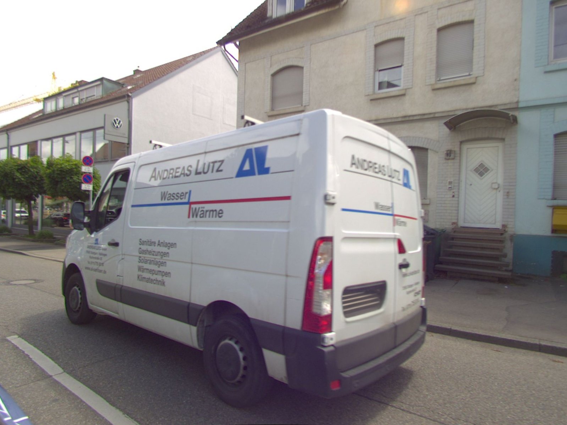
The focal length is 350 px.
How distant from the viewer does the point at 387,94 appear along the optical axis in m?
2.17

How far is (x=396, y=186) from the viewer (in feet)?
6.68

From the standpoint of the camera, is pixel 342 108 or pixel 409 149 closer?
pixel 409 149

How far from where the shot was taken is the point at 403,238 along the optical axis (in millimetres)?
1920

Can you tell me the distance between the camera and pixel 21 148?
25551 millimetres

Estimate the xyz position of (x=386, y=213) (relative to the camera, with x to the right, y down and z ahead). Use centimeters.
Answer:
(59, 0, 202)

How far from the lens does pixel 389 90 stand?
85.4 inches

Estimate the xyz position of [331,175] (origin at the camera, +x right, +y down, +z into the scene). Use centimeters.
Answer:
(31, -23, 231)

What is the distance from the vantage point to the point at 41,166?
17.7 metres

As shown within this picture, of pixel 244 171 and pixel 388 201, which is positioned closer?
pixel 388 201

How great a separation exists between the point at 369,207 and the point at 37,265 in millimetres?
11237

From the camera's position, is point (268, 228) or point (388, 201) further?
point (268, 228)

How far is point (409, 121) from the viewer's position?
2.05 m

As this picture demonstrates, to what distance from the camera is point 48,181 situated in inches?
704

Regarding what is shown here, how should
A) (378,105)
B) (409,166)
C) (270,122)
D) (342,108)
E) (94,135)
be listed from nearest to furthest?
(409,166)
(378,105)
(342,108)
(270,122)
(94,135)

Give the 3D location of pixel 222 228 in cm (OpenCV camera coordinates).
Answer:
(-49, 13, 284)

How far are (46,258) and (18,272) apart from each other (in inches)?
141

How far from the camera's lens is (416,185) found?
1966mm

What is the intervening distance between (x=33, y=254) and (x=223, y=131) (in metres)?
12.9

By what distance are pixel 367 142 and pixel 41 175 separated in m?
20.1

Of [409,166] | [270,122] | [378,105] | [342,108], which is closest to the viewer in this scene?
[409,166]

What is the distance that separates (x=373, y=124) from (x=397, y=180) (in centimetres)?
40

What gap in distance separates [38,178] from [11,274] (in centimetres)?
1133
